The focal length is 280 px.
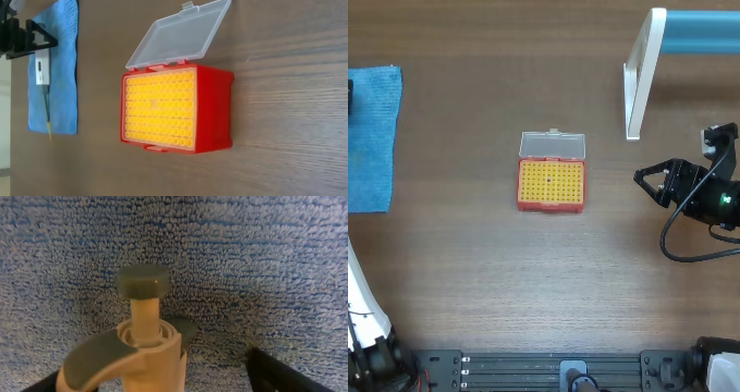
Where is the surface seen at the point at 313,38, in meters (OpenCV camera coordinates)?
(0.120, -0.051, 0.244)

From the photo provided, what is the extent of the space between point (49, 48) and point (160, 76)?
47.3 centimetres

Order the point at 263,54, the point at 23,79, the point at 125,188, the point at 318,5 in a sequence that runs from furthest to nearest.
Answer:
the point at 23,79 > the point at 125,188 > the point at 263,54 > the point at 318,5

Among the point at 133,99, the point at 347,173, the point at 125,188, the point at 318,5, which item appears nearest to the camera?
the point at 347,173

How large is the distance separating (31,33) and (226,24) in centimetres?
45.0

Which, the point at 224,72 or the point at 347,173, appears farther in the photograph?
the point at 224,72

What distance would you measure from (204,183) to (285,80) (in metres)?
0.15

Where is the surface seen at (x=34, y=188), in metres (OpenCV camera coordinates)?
(-0.378, 0.246, 0.718)

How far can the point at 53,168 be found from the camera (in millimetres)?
633

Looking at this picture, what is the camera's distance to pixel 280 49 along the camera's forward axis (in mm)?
264

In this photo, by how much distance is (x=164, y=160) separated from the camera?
1.200 ft

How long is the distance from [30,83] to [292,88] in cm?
71.3

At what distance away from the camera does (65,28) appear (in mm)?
601

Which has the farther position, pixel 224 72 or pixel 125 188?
pixel 125 188

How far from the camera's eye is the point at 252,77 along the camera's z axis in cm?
28.3

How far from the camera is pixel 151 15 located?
40.2 centimetres

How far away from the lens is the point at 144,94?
0.31 metres

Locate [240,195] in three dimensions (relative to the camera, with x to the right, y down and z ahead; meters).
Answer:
(0.069, 0.101, 0.282)

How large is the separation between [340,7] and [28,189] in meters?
0.83

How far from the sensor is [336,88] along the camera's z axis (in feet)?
0.75

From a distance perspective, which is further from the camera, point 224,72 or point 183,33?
point 183,33

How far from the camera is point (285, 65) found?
0.851 ft

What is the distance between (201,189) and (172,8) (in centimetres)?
23.3
